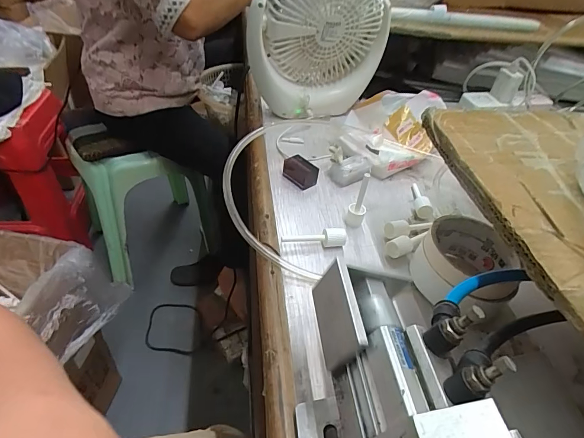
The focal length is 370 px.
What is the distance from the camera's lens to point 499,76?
618mm

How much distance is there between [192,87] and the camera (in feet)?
3.02

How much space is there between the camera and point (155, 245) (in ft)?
4.31

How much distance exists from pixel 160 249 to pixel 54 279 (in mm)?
702

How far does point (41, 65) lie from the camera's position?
50.48 inches

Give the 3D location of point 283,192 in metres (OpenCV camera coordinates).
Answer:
(-0.010, -0.032, 0.443)

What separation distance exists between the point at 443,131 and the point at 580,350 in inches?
8.55

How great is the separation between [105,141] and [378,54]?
0.70 m

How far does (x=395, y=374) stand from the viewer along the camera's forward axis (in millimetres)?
181

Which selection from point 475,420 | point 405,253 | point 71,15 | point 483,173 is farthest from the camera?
point 71,15

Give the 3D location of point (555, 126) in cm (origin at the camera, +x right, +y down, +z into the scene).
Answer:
(22.3, -7.8, 31.7)

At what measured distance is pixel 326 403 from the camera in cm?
24.3

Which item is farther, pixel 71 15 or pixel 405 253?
pixel 71 15

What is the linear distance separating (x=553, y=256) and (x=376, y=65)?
0.44m

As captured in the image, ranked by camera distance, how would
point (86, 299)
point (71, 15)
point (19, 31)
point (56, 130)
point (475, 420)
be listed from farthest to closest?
point (71, 15) > point (19, 31) > point (56, 130) > point (86, 299) > point (475, 420)

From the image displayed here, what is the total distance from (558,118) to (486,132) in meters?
0.08

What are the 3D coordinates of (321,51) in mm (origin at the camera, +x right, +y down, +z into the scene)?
(42, -235, 526)

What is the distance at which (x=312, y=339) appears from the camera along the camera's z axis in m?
0.30

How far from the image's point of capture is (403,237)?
382 mm

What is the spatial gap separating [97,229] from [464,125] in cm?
130.7

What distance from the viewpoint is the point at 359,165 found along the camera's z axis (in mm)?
462

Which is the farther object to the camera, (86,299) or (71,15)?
(71,15)
